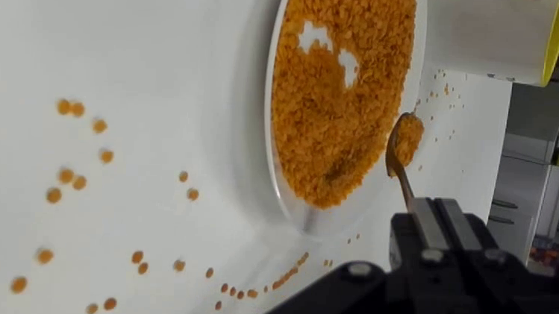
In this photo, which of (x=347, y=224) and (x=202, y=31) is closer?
(x=202, y=31)

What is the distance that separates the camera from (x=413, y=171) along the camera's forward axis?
0.455 m

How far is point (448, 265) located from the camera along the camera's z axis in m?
0.116

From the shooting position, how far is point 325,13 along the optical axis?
24.6 cm

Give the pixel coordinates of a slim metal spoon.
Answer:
(395, 162)

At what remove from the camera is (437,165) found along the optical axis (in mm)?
523

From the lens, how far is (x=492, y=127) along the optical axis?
2.476ft

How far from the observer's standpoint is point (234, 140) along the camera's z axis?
0.222 meters

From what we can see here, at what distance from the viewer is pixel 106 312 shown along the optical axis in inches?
7.24

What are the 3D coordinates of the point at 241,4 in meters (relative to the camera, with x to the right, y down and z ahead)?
(-0.014, -0.060, 0.206)

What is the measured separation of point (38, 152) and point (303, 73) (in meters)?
0.126

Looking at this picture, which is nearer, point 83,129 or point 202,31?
point 83,129

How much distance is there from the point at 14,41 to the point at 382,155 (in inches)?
9.97

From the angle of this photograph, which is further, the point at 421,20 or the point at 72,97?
the point at 421,20

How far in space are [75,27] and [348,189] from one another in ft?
0.651

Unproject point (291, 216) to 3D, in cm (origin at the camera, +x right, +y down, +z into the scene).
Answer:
(0.6, 2.9, 24.5)

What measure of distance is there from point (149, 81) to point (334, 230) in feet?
0.504

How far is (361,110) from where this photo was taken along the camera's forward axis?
0.294 meters
